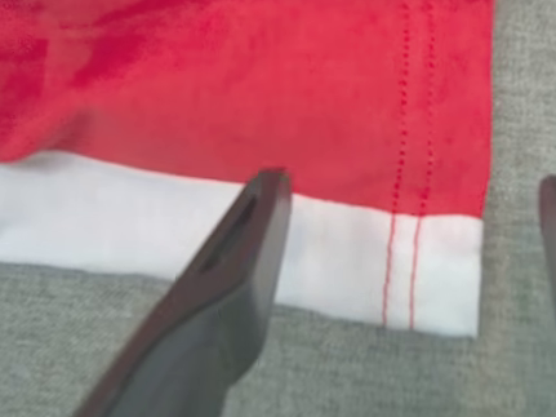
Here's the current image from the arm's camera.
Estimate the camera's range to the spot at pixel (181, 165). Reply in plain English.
Roughly 0.131 meters from the viewpoint.
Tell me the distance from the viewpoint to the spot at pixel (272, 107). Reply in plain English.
0.122 meters, roughly.
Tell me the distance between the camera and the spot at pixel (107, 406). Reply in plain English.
Looks like 0.073 meters.
